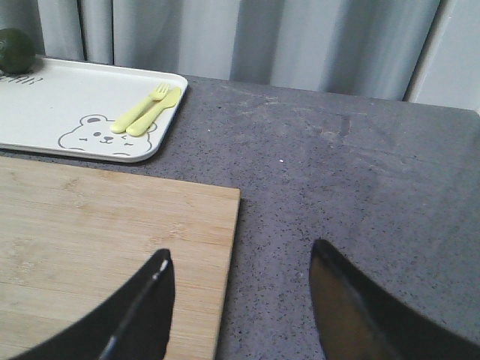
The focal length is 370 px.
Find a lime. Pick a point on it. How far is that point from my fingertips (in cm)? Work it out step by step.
Where the fingertips would meet: at (247, 272), depth: about 11.7 cm
Lime: at (17, 50), depth: about 58.1 cm
Forward = object depth - fingertip depth = 58.1 - 11.7 = 46.4 cm
Right of the fingertips: about -34.6 cm
Down from the fingertips: about -22.0 cm
Distance = sqrt(forward^2 + right^2 + down^2) = sqrt(46.4^2 + (-34.6)^2 + (-22.0)^2) = 61.9 cm
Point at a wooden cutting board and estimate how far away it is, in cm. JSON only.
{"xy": [80, 228], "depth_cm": 33.5}
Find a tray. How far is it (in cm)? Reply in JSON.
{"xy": [58, 109], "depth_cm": 53.1}
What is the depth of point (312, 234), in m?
0.38
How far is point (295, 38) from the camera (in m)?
0.67
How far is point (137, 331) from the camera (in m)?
0.08
